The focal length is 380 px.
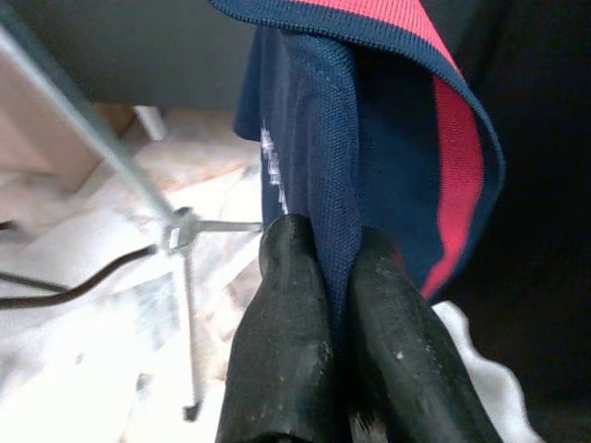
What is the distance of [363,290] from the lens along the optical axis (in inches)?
2.59

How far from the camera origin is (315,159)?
7.3 cm

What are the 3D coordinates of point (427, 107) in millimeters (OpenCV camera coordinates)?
(33, -30, 97)

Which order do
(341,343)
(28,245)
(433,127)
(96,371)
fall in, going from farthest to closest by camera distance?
(28,245) → (96,371) → (433,127) → (341,343)

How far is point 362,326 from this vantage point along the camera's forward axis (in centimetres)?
6.2

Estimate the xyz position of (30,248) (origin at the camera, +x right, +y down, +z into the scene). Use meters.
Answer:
(-0.704, 0.070, 0.982)

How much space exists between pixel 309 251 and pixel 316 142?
2.1 centimetres

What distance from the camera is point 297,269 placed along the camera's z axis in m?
0.068

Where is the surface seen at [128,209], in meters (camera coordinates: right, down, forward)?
(-0.474, -0.036, 1.046)

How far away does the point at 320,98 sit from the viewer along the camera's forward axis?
0.242 feet

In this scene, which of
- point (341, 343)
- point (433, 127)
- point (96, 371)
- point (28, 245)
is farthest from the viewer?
point (28, 245)

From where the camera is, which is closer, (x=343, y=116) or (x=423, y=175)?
(x=343, y=116)

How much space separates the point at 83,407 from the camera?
0.737 m

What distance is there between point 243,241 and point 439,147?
869mm

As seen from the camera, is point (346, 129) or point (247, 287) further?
point (247, 287)

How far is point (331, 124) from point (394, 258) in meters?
0.029

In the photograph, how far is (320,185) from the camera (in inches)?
2.83

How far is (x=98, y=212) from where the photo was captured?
41.13 inches

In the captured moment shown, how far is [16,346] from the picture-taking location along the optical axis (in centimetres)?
82.5

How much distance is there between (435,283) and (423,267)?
1.0 centimetres

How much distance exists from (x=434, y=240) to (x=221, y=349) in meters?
0.743

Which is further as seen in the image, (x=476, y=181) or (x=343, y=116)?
(x=476, y=181)

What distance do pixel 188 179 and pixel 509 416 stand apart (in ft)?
3.124
